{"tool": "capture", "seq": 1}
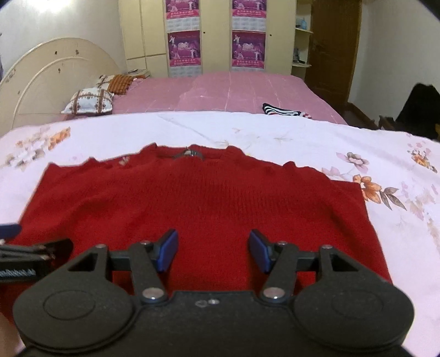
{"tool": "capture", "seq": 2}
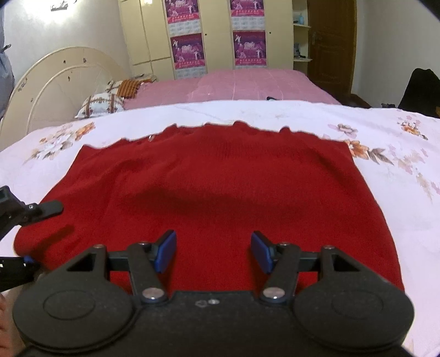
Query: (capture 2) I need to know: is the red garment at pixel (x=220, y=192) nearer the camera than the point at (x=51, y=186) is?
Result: yes
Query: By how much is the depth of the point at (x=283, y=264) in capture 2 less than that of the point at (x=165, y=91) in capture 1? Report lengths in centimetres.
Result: 134.8 centimetres
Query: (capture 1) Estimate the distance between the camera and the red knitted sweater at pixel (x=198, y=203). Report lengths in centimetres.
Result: about 18.7 centimetres
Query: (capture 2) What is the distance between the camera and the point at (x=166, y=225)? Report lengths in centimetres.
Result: about 18.3 centimetres
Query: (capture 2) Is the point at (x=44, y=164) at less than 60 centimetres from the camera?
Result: yes
